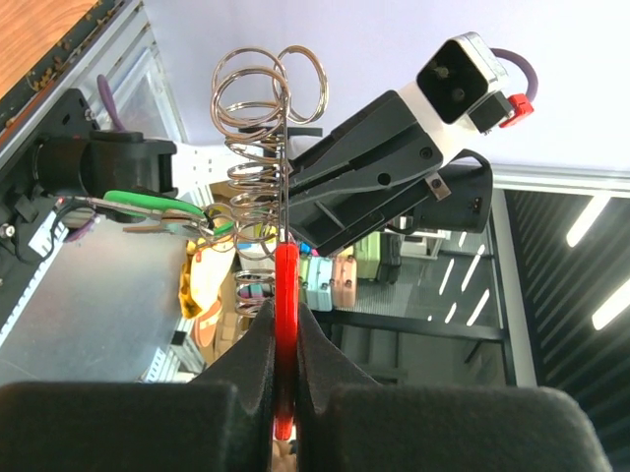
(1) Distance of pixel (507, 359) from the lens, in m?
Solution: ~3.739 metres
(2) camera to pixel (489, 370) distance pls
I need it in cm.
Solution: ~403.9 centimetres
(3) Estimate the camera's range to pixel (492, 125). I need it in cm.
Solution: ~28.0 centimetres
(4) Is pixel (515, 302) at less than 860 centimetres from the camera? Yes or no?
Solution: yes
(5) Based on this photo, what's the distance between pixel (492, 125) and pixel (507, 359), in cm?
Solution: ~395.3 centimetres
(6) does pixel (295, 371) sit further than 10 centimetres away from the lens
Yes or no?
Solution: no
